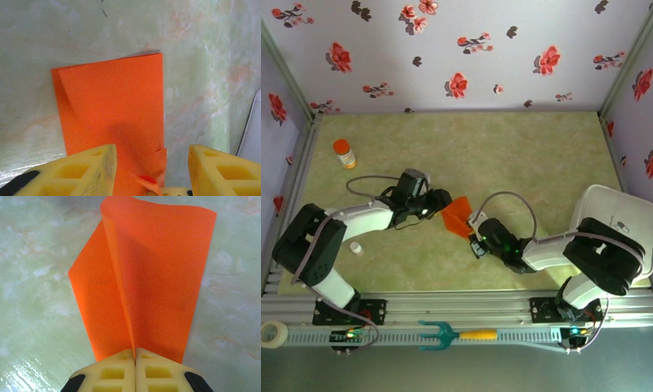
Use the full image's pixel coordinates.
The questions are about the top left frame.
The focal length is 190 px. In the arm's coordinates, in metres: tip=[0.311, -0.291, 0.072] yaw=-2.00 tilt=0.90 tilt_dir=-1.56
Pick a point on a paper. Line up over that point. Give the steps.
Paper: pixel (113, 108)
Where the gripper would land: (93, 116)
Offset right in the image ≈ 0.017 m
Offset up in the image ≈ 0.002 m
Image right, in the arm's axes = (cos(yaw), sin(yaw)) = (cos(-2.00), sin(-2.00)) = (-0.416, -0.909)
Image up, in the arm's axes = (-sin(yaw), cos(yaw)) = (0.909, -0.416)
Move = offset right × image right + offset up × image up = 0.017 × (-0.416, -0.909) + 0.002 × (0.909, -0.416) = (-0.005, -0.016) m
New position = tip + move = (0.311, -0.291) + (-0.005, -0.016) = (0.306, -0.307) m
Length of the move = √((-0.005)² + (-0.016)²) = 0.017 m
Lined up to begin with (within 0.02 m)? 0.017 < 0.02, so yes
